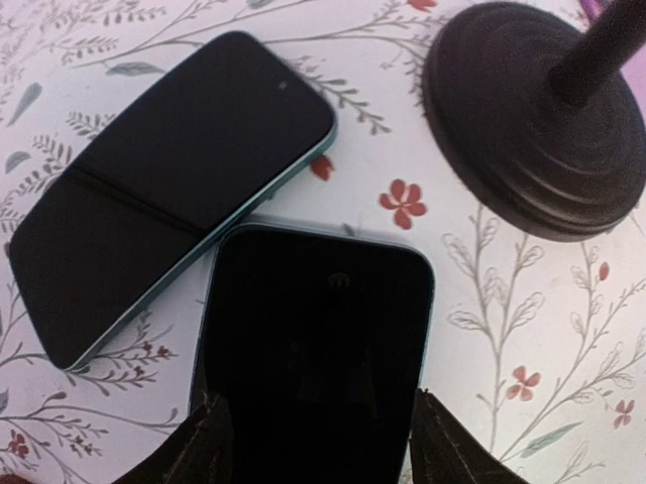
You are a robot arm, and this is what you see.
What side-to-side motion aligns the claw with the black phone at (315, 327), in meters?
left: 0.002 m
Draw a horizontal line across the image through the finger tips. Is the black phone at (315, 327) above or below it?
above
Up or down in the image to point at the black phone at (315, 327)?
up
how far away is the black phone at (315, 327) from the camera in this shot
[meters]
0.101 m
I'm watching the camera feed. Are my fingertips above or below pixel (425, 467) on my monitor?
above
